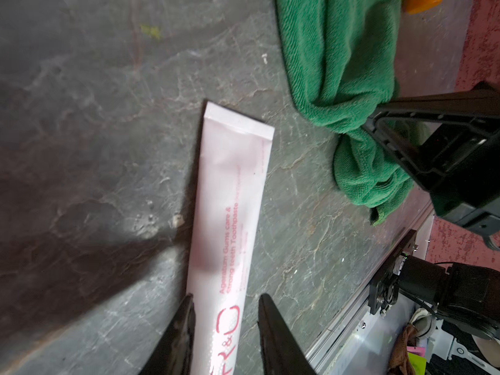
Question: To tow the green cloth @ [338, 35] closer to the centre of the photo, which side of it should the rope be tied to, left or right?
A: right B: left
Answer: B

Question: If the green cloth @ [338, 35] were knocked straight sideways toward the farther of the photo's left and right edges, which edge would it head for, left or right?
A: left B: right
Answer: A

